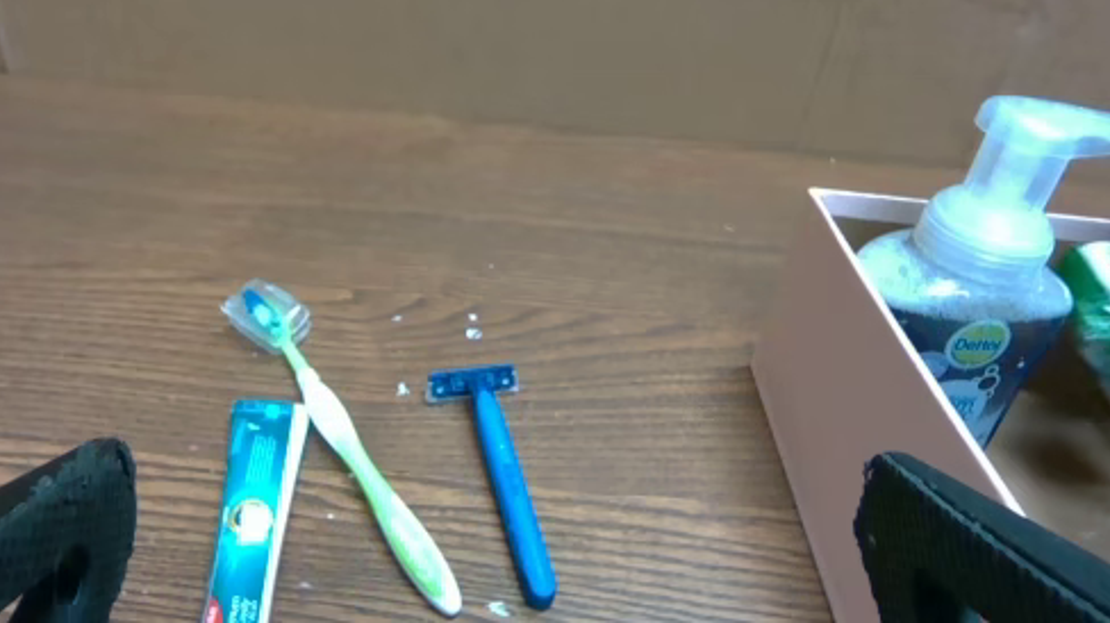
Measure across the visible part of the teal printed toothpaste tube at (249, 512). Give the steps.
True span ≈ 2.3 cm
Endpoints: (223, 509), (286, 518)
Apparent span = √((286 - 223)² + (518 - 509)²) = 64 px
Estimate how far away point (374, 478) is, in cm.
28.5
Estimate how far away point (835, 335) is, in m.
0.281
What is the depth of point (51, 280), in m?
0.386
